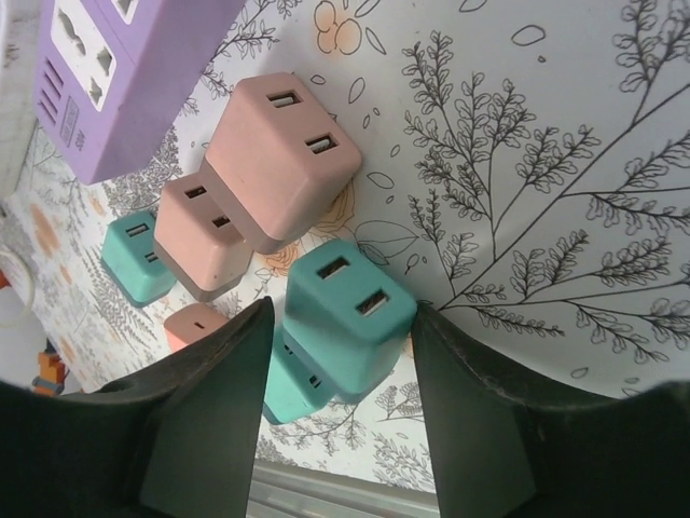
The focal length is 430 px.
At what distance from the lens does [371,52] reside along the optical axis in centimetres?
11.8

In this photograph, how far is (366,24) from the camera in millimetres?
115

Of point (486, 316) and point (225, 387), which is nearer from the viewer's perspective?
point (225, 387)

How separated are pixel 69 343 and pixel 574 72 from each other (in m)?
0.671

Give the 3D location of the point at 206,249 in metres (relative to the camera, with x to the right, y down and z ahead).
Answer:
(-0.057, -0.003, 0.172)

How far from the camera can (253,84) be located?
123 millimetres

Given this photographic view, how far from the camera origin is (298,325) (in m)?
0.149

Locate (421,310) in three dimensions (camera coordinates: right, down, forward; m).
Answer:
(0.024, 0.017, 0.135)

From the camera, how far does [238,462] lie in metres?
0.104

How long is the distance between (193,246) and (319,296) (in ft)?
0.231

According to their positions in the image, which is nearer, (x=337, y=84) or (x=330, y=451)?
(x=337, y=84)

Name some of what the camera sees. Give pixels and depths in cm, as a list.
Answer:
- teal plug [349, 301]: 13.5 cm

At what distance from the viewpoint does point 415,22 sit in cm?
10.7

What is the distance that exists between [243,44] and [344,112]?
0.154 ft

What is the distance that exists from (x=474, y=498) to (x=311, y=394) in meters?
0.108

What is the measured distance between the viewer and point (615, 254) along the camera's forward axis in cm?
10.2

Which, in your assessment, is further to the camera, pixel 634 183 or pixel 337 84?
pixel 337 84

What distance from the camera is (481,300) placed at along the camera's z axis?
13.2 cm
